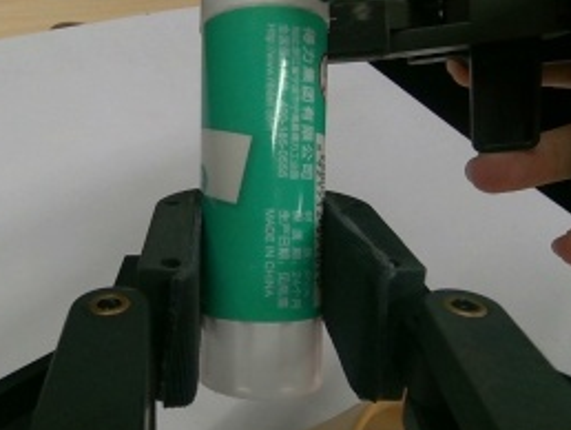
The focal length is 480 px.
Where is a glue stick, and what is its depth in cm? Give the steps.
Location: (262, 5)
Opposite edges: (202, 180), (322, 180)
Apparent size = 322 - 202 = 120 px
Real size: about 2.1 cm
Depth = focal length * real size / apparent size = 480 * 2.1 / 120 = 8.4 cm
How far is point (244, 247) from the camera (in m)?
0.083
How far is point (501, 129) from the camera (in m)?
0.169
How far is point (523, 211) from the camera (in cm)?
41.2
